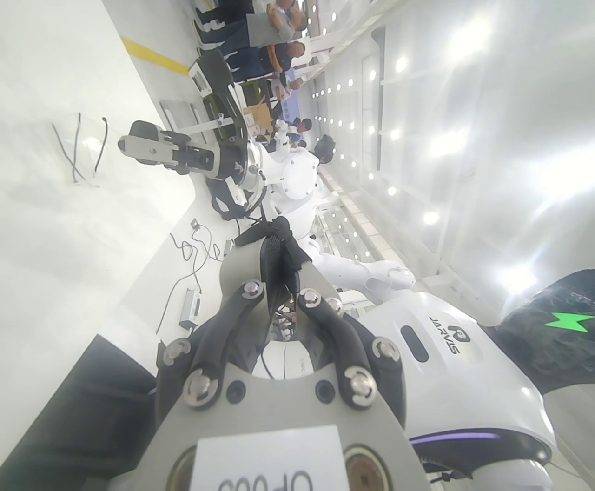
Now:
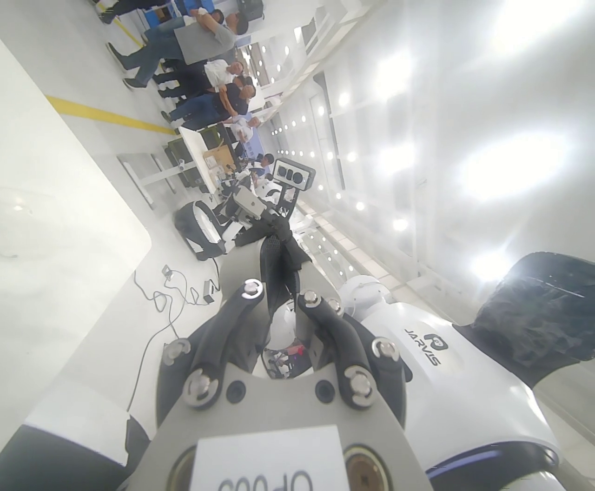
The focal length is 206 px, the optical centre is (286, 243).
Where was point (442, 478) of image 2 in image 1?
[436, 444]
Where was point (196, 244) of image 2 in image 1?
[223, 203]
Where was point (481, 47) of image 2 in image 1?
[594, 14]
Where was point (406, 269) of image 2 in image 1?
[425, 264]
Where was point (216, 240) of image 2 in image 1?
[243, 202]
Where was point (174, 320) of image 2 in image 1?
[197, 270]
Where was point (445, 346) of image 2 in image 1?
[467, 339]
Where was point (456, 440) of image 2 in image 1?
[458, 417]
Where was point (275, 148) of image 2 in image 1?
[313, 113]
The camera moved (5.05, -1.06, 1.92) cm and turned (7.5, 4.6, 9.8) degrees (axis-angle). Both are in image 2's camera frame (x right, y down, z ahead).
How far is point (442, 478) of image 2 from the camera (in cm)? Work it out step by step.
Match in image 1: (436, 444)
Lens distortion: small
Corrected for the turn = (436, 444) rotated by (-7.5, -4.6, -9.8) degrees = (466, 457)
Disparity in x = 466 - 442 = 24 px
Pixels from centre = 466 - 286 = 180 px
Depth = (focal length * move right - pixels from centre * move ahead) / disparity = (206 * 5.05 - 180 * 1.92) / 24 = (1040.3 - 345.6) / 24 = 694.7 / 24 = 28.9 cm
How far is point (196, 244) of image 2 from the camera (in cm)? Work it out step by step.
Match in image 1: (223, 203)
Lens distortion: small
Corrected for the turn = (223, 203) rotated by (-7.5, -4.6, -9.8) degrees = (202, 242)
Disparity in x = 202 - 196 = 6 px, too small to triangulate
Estimated depth ≈ 248.9 cm
